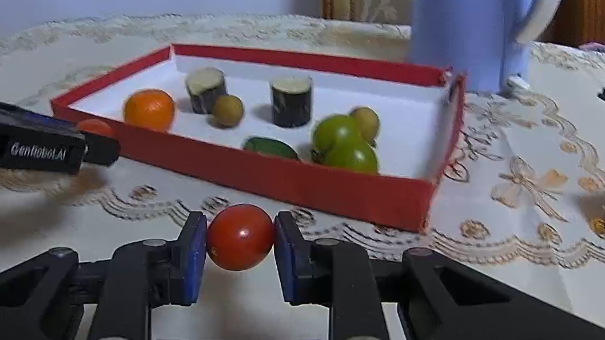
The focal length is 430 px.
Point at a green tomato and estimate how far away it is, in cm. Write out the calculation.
Position in the image: (353, 153)
Opposite edges: (331, 149), (377, 158)
Size in pixels = sqrt((377 - 331)^2 + (158 - 149)^2) = 47 px
True size ≈ 2.9 cm
Distance from the camera = focal length * true size / size in pixels = 430 * 2.9 / 47 = 26.5 cm
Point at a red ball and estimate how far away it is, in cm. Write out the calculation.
Position in the image: (239, 235)
Opposite edges: (240, 204), (240, 270)
Size in pixels = 270 - 204 = 66 px
True size ≈ 2.1 cm
Distance from the camera = focal length * true size / size in pixels = 430 * 2.1 / 66 = 13.7 cm
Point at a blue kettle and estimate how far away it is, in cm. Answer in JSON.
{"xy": [477, 14], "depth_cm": 37.6}
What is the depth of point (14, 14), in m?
1.19
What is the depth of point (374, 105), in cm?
37.5
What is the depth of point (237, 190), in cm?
27.8
